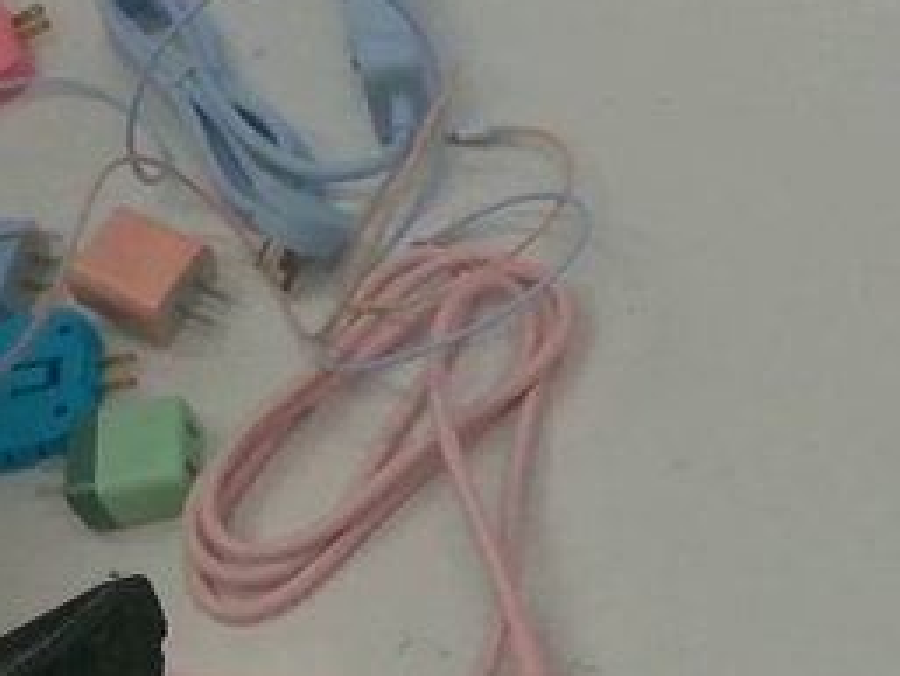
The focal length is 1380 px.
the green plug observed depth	50.6 centimeters
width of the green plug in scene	4.8 centimeters
